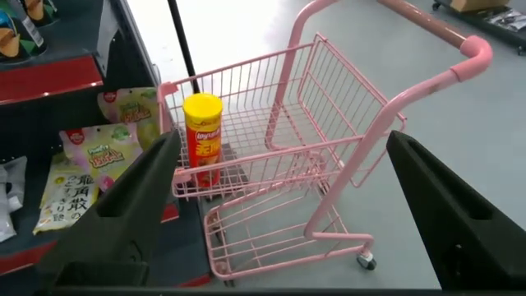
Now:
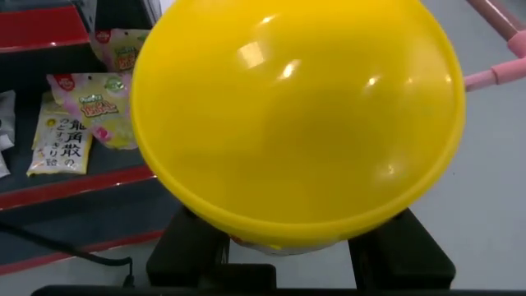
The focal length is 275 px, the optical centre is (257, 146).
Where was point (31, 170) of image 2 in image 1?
[38, 228]
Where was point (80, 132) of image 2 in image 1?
[87, 186]
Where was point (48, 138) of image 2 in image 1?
[56, 195]
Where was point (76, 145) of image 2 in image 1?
[83, 198]
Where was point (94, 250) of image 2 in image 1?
out of view
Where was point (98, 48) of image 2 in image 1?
[105, 106]
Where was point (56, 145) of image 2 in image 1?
[63, 200]
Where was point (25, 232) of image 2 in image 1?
out of view
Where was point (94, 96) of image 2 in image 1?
[101, 146]
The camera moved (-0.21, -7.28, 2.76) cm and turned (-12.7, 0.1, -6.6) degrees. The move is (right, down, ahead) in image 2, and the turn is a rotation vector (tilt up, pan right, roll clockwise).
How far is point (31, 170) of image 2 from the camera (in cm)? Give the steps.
In image 1: (38, 228)
Lens distortion: small
Without the rotation = (38, 228) rotated by (12.7, -0.1, 6.6) degrees = (40, 140)
Parallax in y = 140 - 170 = -30 px
Pixels from centre = 140 - 146 = -6 px
Depth = (focal length × move down - pixels from centre × move ahead) / parallax = (275 × (-7.28) - (-6) × 2.76) / (-30) = (-2002 - (-16.56)) / (-30) = -1985.44 / (-30) = 66.2 cm
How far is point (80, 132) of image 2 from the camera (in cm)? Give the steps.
In image 1: (87, 186)
Lens distortion: small
Without the rotation = (87, 186) rotated by (12.7, -0.1, 6.6) degrees = (86, 105)
Parallax in y = 105 - 132 = -27 px
Pixels from centre = 105 - 146 = -41 px
Depth = (focal length × move down - pixels from centre × move ahead) / parallax = (275 × (-7.28) - (-41) × 2.76) / (-27) = (-2002 - (-113.16)) / (-27) = -1888.84 / (-27) = 70.0 cm
